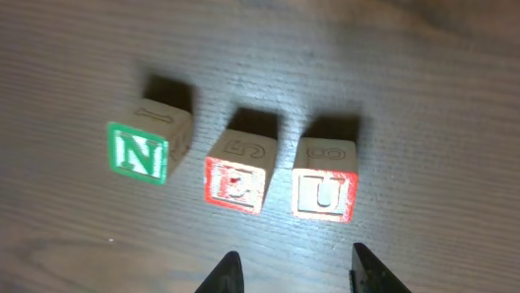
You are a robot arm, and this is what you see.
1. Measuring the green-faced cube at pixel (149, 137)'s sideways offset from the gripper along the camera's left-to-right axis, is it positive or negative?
negative
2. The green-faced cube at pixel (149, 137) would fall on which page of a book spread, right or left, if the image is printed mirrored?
right
